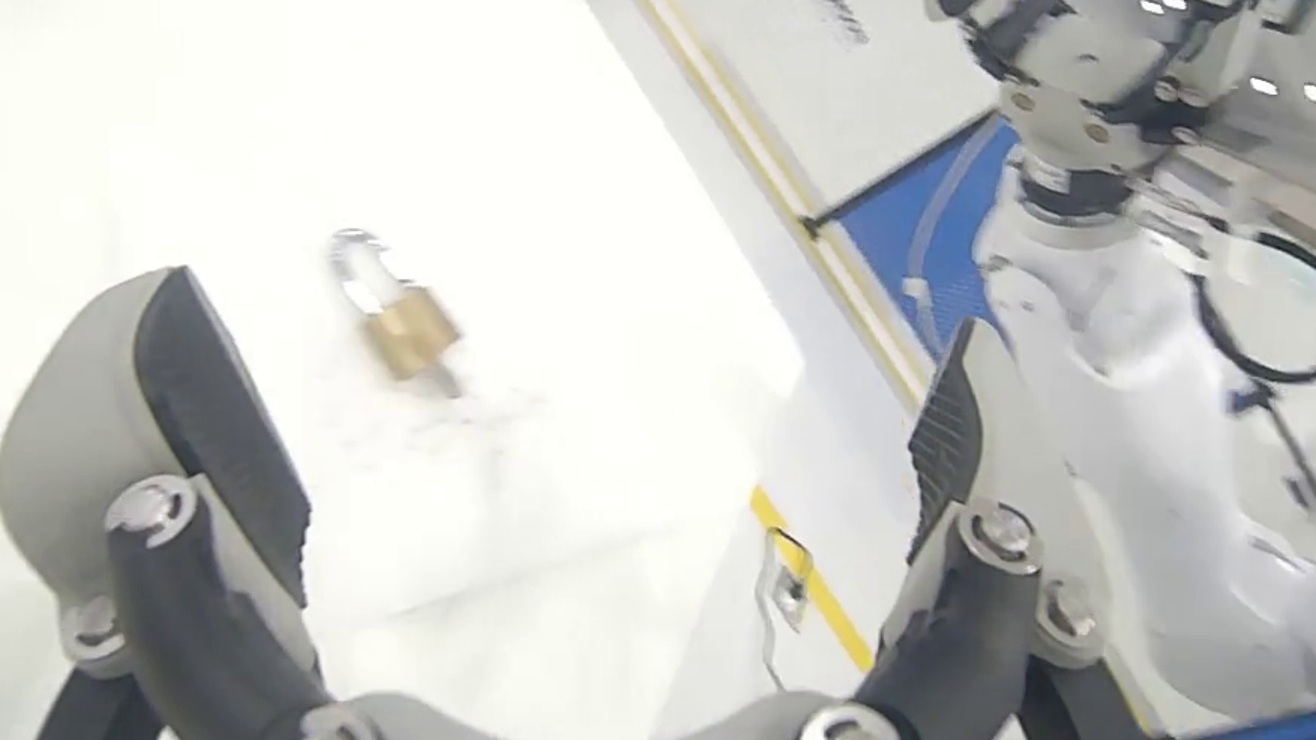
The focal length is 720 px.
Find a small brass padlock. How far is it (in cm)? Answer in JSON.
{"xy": [407, 327], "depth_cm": 34.3}
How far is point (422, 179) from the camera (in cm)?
41.7
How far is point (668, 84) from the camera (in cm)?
298.7
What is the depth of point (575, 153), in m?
0.578
